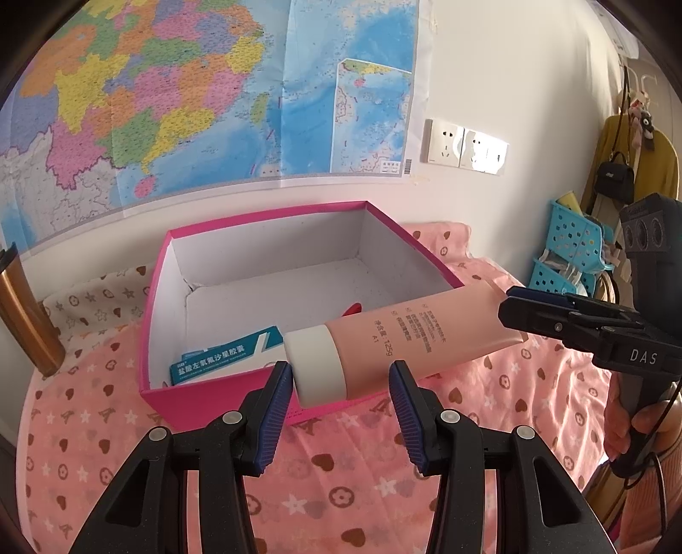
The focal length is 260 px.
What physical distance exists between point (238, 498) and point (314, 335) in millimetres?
88

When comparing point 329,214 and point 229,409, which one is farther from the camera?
point 329,214

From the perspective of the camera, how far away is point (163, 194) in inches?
11.00

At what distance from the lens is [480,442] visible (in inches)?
2.44

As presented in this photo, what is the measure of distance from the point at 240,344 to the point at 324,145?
0.292 meters

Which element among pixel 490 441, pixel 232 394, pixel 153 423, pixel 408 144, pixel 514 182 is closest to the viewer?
pixel 490 441

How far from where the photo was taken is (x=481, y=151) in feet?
1.387

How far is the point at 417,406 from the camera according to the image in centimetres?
8.3

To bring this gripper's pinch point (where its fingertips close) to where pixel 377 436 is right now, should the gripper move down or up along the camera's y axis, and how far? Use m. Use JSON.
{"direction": "down", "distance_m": 0.095}

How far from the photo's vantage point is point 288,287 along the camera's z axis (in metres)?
0.375

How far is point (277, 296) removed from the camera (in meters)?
0.358

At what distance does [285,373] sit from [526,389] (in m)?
0.308

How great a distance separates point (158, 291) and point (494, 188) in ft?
2.171

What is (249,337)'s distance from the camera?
243 millimetres

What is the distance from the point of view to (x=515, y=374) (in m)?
0.279

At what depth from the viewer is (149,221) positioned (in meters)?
0.292

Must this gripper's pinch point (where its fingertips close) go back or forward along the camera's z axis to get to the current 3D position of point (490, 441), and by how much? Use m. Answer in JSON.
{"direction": "back", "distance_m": 0.064}

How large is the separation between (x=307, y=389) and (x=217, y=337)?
0.224m

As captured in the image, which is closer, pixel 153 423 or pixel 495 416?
pixel 153 423

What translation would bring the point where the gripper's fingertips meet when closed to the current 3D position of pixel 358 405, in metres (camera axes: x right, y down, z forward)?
(0.016, 0.072, 0.120)

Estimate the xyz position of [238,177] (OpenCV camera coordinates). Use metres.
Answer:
(-0.144, -0.169, 0.316)

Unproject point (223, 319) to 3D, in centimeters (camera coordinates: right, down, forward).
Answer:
(-15.4, 2.5, 31.6)

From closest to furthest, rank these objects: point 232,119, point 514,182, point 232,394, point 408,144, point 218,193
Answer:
point 232,394 < point 232,119 < point 218,193 < point 408,144 < point 514,182

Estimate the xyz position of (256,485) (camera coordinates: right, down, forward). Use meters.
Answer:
(-0.074, 0.159, 0.176)

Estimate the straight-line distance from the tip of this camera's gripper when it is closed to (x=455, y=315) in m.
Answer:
0.075

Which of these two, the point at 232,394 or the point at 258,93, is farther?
the point at 258,93

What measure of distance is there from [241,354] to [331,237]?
23.7 centimetres
